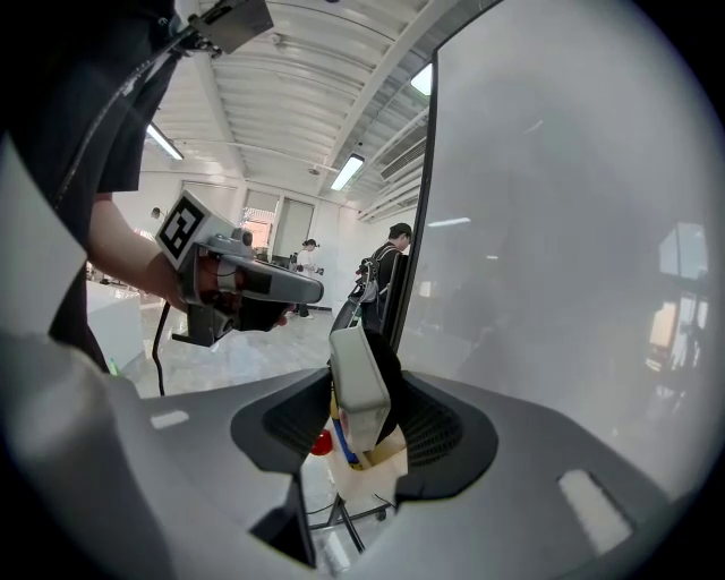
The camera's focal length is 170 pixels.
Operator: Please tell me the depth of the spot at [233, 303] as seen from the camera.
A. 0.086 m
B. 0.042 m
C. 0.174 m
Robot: C.
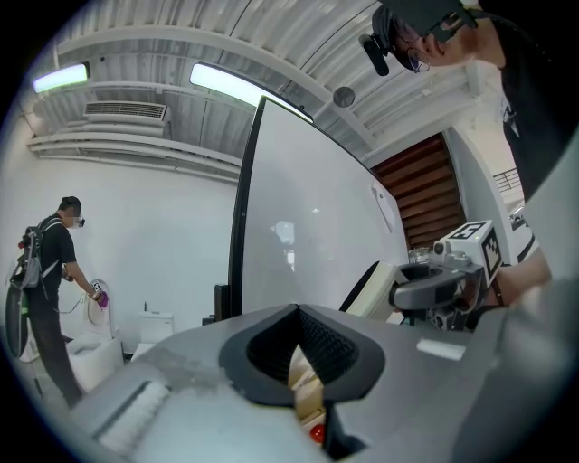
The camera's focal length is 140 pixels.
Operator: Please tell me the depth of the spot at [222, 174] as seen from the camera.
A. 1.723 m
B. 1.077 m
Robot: A.
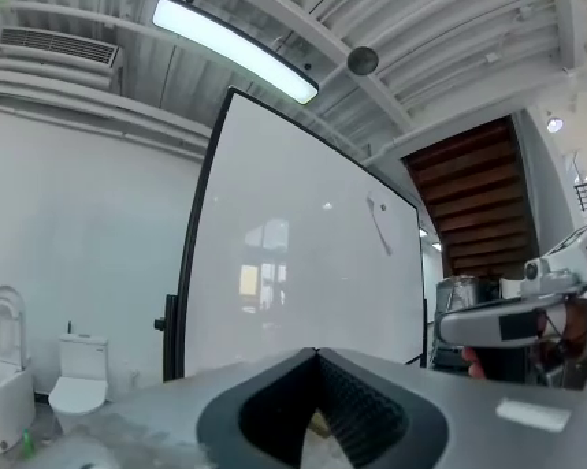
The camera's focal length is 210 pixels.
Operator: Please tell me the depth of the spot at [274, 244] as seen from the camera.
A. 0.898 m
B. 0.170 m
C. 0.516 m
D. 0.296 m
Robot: C.
